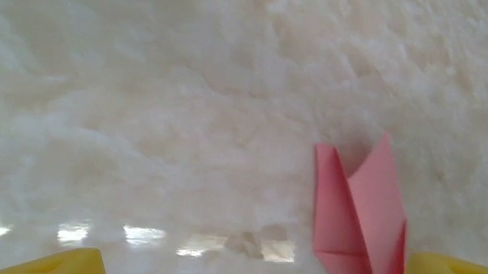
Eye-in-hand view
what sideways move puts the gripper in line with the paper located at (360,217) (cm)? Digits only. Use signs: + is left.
-9.3
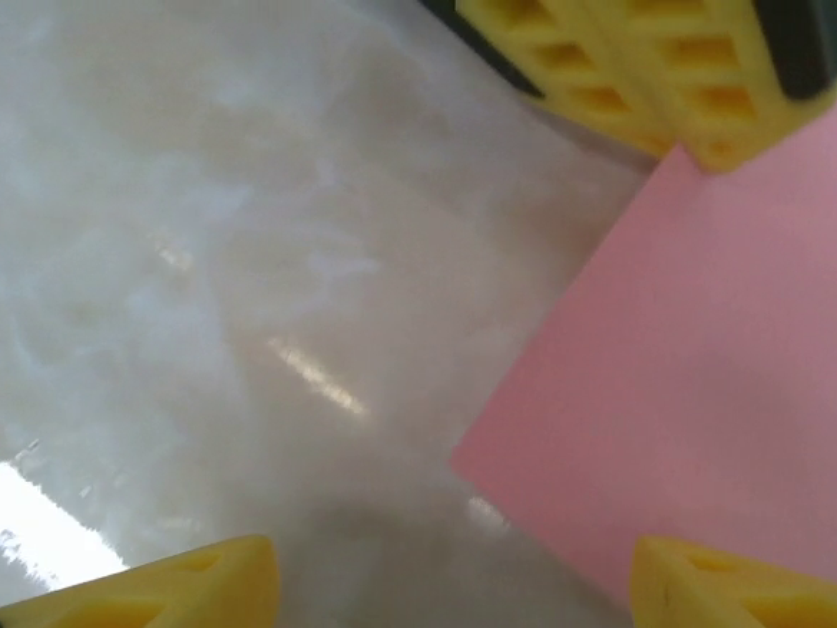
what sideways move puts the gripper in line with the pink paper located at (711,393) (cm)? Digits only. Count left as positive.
-5.1
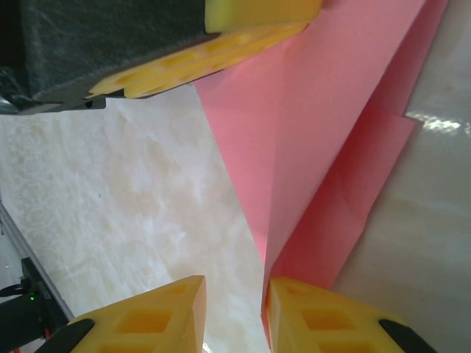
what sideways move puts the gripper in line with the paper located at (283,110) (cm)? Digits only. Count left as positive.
-1.5
